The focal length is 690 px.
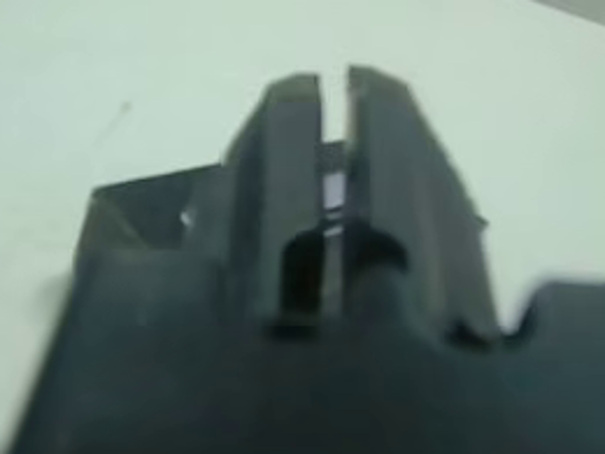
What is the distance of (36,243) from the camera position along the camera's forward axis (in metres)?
0.181

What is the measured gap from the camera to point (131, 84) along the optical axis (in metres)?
0.264

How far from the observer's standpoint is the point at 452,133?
33.6cm

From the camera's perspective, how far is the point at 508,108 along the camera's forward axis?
15.50 inches

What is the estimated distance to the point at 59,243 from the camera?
0.184 metres

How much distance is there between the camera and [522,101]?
1.368ft

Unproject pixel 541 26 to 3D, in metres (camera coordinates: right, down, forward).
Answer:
(0.221, -0.185, 0.612)

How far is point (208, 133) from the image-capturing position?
25.5 cm

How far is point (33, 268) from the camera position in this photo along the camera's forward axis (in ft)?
0.569

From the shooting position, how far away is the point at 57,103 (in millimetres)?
236

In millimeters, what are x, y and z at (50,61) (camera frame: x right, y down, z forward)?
(-95, -62, 257)
